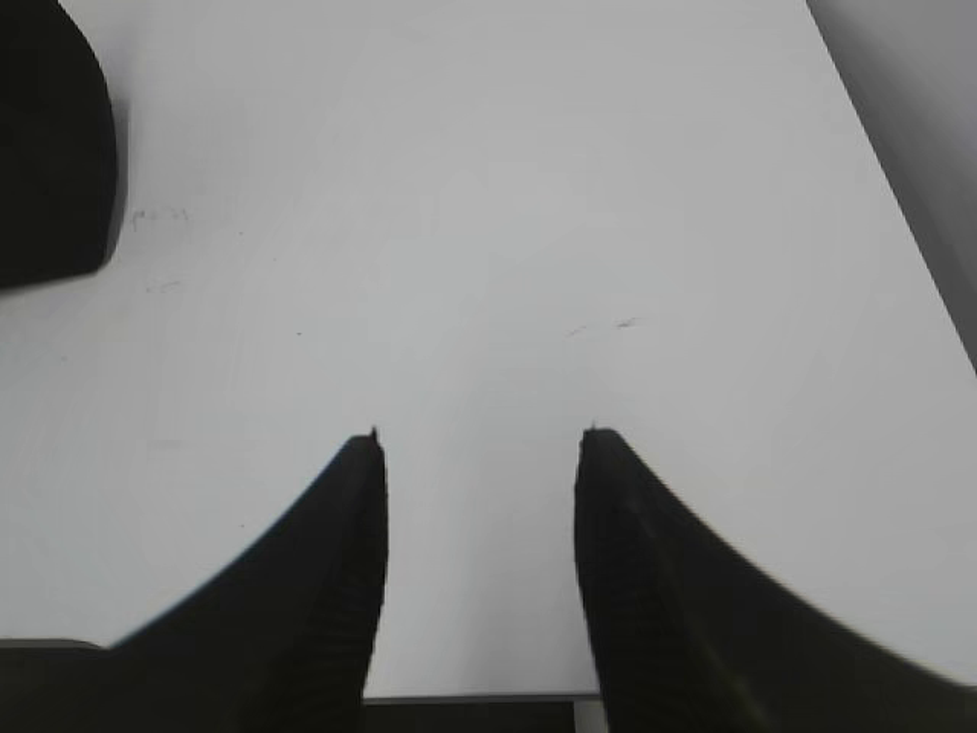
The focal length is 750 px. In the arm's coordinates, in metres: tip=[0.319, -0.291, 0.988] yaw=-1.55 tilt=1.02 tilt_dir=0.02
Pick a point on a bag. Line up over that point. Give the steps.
Bag: pixel (54, 153)
Going straight down, the gripper lands at: (481, 702)
Gap right in the image ≈ -0.201 m
Gap up in the image ≈ 0.235 m
Image right, in the arm's axes = (cos(yaw), sin(yaw)) = (cos(-1.55), sin(-1.55)) = (0.021, -1.000)
Image up, in the arm's axes = (-sin(yaw), cos(yaw)) = (1.000, 0.021)
Move = gap right × image right + gap up × image up = -0.201 × (0.021, -1.000) + 0.235 × (1.000, 0.021) = (0.231, 0.206) m
Target = tip + move = (0.319, -0.291) + (0.231, 0.206) = (0.550, -0.085) m
Length of the move = √(0.231² + 0.206²) = 0.310 m
Lined up already (within 0.02 m)? 0.310 ≥ 0.02, so no
